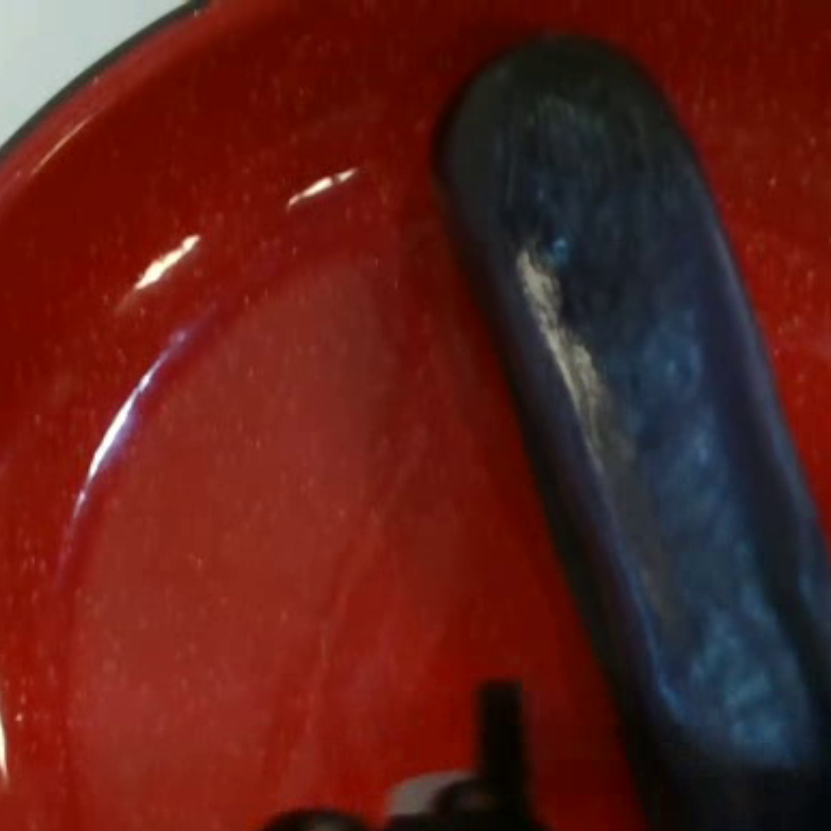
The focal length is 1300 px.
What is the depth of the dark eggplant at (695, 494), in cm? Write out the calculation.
Actual span ≈ 3.9 cm
Endpoints: (558, 541), (797, 461)
Span in the image = √((797 - 558)² + (541 - 461)²) = 252 px
Distance = focal length · actual span / span in the image = 1300 · 3.9 / 252 = 20.1 cm
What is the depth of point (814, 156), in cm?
23.4
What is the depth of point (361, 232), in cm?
24.2
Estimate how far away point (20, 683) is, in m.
0.228
